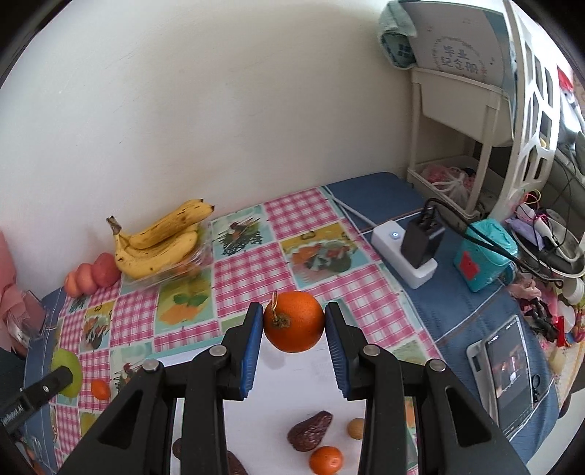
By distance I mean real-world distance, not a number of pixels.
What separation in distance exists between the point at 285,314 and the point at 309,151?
1.353 ft

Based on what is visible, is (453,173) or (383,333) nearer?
(383,333)

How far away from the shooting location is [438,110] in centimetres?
31.5

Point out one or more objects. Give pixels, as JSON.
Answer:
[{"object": "small tangerine", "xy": [326, 459]}]

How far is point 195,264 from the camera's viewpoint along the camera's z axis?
342 mm

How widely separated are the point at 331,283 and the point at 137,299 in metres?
0.36

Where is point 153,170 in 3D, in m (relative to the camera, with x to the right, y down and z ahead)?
(-0.275, -0.161, 0.365)

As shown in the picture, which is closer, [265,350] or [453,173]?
[265,350]

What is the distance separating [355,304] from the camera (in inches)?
11.35

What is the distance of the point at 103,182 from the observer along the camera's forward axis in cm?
33.5

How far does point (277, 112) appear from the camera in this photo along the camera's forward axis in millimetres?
367

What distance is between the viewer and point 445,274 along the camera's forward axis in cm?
29.4

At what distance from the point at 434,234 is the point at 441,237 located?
0.93 inches

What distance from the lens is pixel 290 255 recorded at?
371 millimetres

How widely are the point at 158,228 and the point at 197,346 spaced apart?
0.21 metres

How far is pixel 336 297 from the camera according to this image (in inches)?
11.74

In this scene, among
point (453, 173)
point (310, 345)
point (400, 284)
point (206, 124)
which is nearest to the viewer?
point (310, 345)

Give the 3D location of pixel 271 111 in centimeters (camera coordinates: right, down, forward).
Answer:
(-3.7, -26.1, 36.3)
